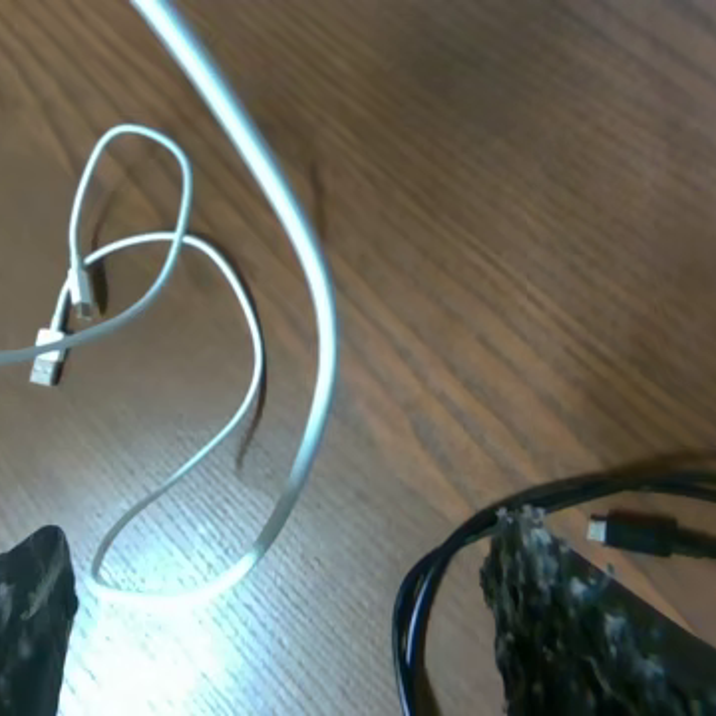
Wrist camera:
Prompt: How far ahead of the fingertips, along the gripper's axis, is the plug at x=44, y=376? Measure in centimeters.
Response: 20.5 centimeters along the approach axis.

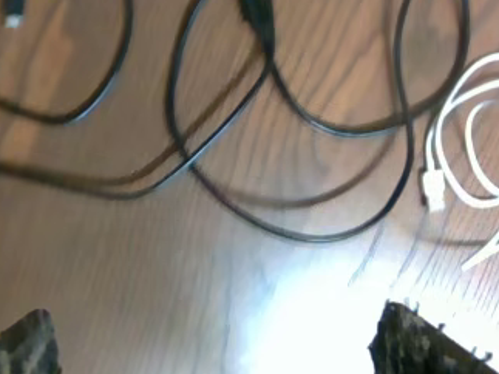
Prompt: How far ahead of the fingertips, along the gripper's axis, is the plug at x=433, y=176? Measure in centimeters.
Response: 23.7 centimeters along the approach axis.

